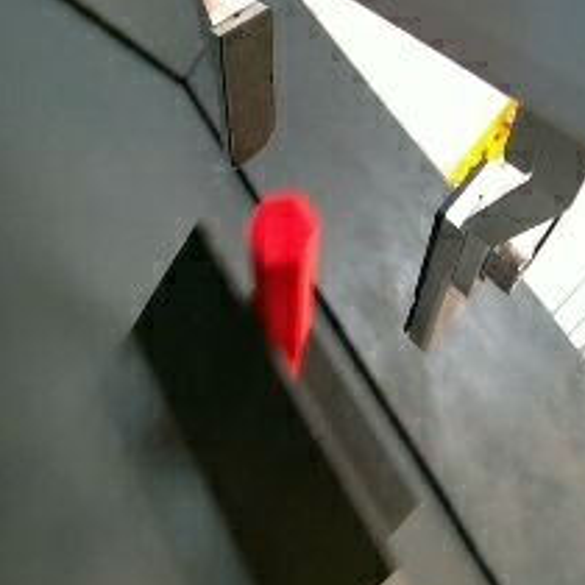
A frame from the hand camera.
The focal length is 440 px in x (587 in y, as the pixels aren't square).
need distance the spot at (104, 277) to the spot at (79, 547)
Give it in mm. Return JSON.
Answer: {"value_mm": 99}
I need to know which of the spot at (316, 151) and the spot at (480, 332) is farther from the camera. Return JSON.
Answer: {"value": "spot at (316, 151)"}
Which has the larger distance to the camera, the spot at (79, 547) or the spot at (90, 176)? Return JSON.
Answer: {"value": "spot at (90, 176)"}
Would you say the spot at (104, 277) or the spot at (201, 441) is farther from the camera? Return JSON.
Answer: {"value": "spot at (104, 277)"}
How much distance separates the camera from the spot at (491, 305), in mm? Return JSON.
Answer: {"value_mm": 423}
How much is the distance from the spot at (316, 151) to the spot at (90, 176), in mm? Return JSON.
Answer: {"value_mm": 279}
